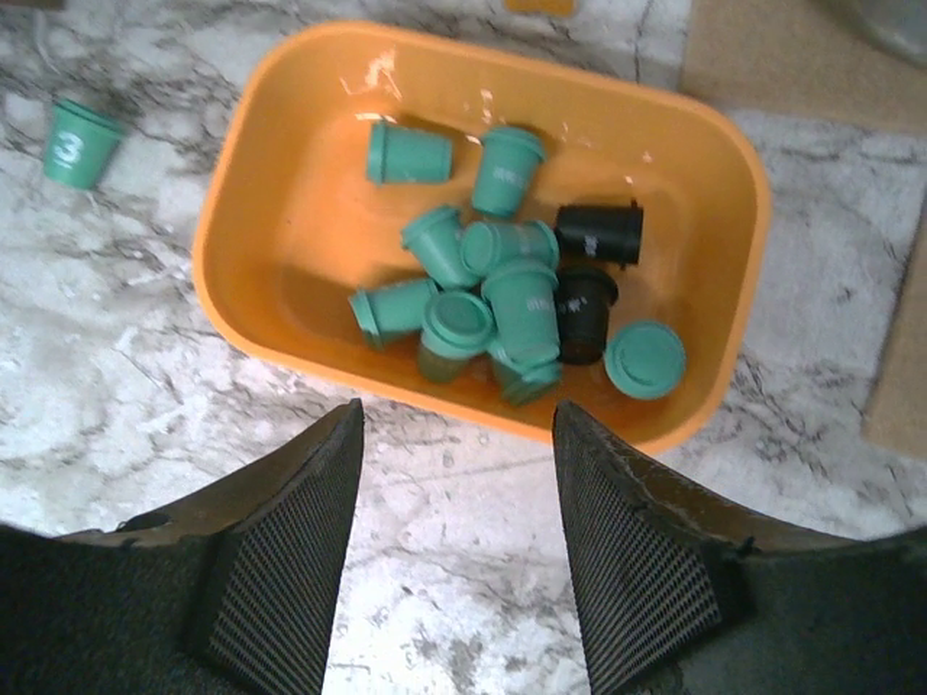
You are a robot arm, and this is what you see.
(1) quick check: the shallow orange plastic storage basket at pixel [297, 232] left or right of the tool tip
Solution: left
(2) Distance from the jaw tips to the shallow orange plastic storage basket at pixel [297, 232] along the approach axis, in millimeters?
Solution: about 173 millimeters
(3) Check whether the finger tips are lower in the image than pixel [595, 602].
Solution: no
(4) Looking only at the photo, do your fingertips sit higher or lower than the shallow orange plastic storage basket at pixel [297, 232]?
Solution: lower
